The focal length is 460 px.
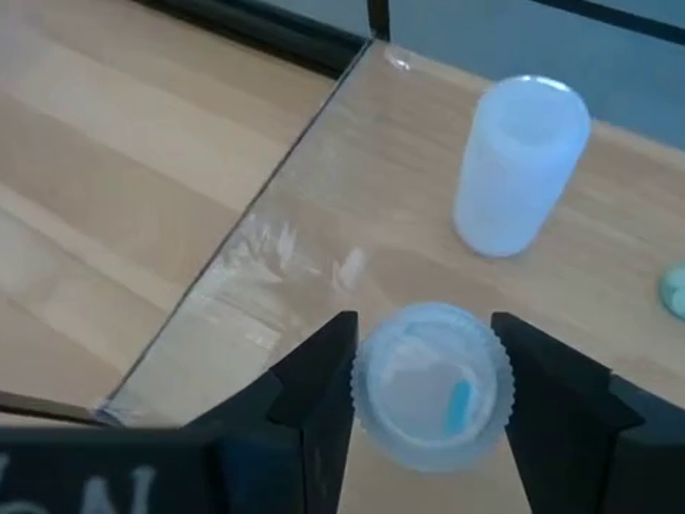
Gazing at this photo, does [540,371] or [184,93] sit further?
[184,93]

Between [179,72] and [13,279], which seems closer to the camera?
[13,279]

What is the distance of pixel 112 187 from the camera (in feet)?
0.861

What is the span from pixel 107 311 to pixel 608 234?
0.738ft

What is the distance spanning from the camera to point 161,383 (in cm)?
16.8

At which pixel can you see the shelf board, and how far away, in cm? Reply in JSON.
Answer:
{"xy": [611, 299], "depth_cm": 15.9}

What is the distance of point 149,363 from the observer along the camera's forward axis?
172mm

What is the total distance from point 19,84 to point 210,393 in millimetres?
259

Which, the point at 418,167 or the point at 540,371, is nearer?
the point at 540,371

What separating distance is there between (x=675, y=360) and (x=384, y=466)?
104mm

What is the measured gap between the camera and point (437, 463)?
0.275 ft

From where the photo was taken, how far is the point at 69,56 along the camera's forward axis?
1.016 feet

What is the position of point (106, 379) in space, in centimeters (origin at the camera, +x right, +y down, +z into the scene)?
(-10.6, 5.5, 21.8)

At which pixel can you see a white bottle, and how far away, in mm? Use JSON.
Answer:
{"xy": [518, 163], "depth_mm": 127}

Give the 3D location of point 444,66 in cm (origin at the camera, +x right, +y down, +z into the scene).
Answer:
(4.7, -8.8, 21.1)

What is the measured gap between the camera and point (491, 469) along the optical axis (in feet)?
0.471

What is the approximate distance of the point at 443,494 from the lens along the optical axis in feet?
0.467

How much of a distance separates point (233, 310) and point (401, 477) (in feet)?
0.272

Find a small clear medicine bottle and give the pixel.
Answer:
(434, 386)

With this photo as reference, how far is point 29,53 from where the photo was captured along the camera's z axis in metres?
0.315
